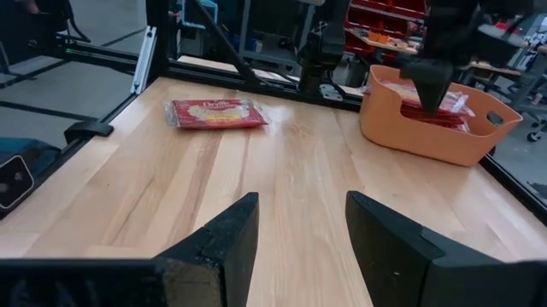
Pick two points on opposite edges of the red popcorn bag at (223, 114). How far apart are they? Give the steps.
Actual size ≈ 17.3 cm
Edges: (167, 114), (261, 114)
Size in pixels = 261 − 167 = 94 px
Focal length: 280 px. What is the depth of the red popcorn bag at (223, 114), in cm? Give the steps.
Depth = focal length × actual size ÷ size in pixels = 280 × 17.3 ÷ 94 = 51.5 cm
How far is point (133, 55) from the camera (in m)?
0.66
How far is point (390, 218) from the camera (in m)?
0.08
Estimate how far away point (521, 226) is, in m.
0.42
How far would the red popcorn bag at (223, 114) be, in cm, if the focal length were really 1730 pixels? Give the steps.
Depth = focal length × actual size ÷ size in pixels = 1730 × 17.3 ÷ 94 = 318.4 cm
